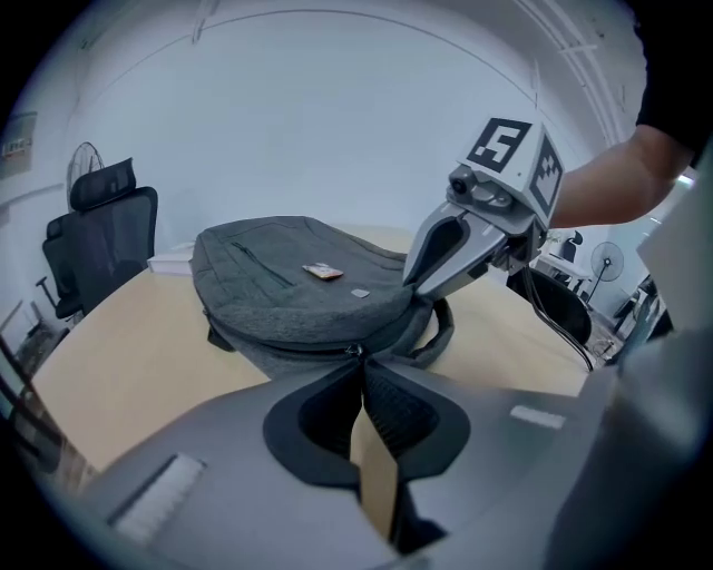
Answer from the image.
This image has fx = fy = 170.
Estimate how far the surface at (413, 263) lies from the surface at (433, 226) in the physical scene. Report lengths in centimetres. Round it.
Approx. 5 cm

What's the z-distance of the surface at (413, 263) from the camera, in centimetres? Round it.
Approx. 18 cm

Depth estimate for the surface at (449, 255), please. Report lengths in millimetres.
Approx. 144 mm

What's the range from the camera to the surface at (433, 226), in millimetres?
Approx. 175 mm

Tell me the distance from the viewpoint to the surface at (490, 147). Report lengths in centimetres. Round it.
Approx. 11 cm

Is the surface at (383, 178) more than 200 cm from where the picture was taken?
No

